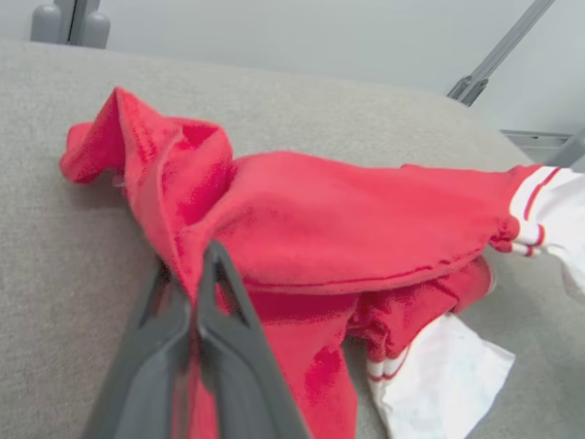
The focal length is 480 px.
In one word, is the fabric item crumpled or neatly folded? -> Crumpled
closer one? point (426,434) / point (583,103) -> point (426,434)
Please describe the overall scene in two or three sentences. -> A red piece of cloth with white sections and striped trim lies bunched up on a grey surface with a rounded edge. Dark gripper fingers extend from the bottom of the view and appear to be pinching part of the cloth. The background is pale, with some grey, metallic-looking parts visible near the top and right edges.
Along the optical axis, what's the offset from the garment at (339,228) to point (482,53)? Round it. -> 39 inches
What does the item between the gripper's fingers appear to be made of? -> Soft woven or knitted fabric
